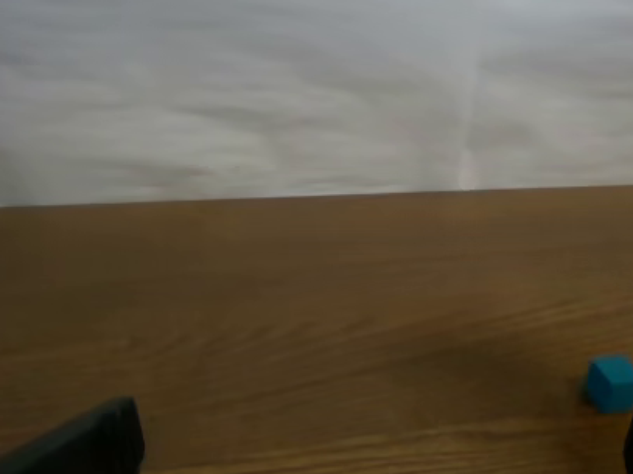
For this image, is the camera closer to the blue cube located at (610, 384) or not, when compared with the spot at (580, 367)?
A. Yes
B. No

A

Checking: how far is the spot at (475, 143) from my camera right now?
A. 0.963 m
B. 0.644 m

B

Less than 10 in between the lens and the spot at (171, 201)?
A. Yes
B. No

B

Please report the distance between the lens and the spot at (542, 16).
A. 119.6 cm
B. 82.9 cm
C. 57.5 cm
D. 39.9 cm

C

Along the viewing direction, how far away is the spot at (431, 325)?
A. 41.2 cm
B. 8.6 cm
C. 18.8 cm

A

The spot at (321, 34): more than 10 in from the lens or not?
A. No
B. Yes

B

